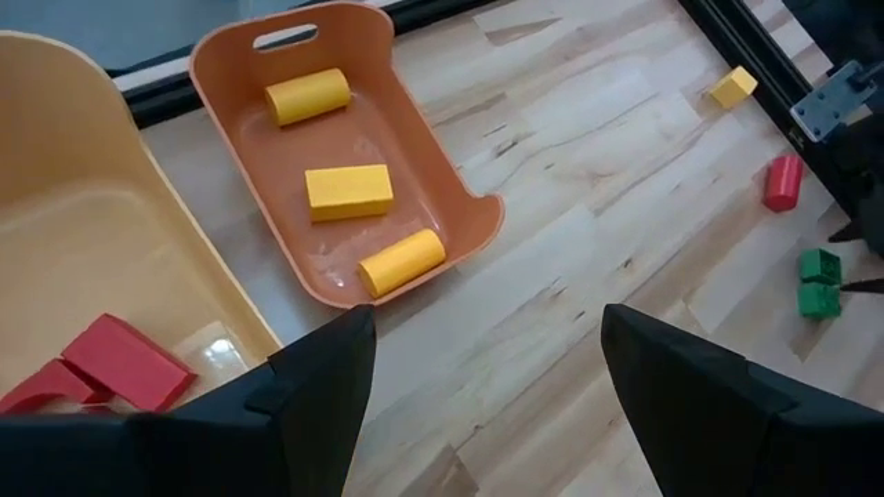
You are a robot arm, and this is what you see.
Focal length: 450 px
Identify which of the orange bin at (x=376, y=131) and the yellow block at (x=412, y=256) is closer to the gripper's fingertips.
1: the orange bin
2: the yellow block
2
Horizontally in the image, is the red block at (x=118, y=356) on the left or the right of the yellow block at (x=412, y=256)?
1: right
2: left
2
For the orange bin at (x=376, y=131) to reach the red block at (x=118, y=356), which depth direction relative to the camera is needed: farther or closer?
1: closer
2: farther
1
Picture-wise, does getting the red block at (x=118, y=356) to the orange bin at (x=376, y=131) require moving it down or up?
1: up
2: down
1
